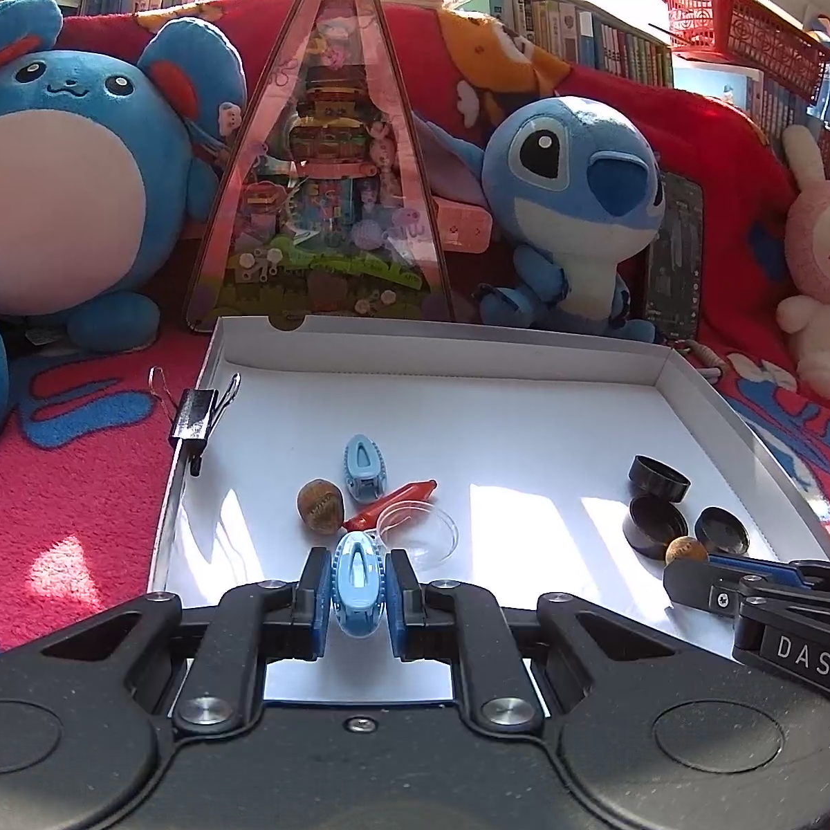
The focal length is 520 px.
For a time-of-flight sensor at the lens, would the binder clip near 196,413 or the blue clip near 357,569 return its echo later? Answer the blue clip near 357,569 or the binder clip near 196,413.
the binder clip
Sorting items by how far they are from the camera, closest first, does the blue clip near 357,569 come after the binder clip near 196,413?
no
Compared with the binder clip near 196,413, which side edge of the frame is the blue clip near 357,569 closer to, left or right?
right
Sweeping a vertical line from the image's left edge toward its right, would it reach the blue clip near 357,569 before the binder clip near 196,413?
no
